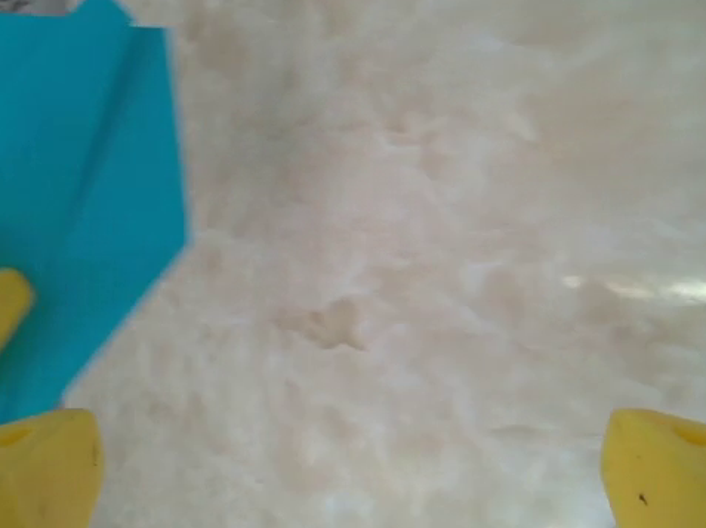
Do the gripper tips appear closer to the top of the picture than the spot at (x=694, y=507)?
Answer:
Yes
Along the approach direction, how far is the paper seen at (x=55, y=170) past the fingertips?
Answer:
13.6 centimetres
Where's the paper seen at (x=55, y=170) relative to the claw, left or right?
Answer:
Left
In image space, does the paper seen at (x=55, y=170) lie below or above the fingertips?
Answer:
Above
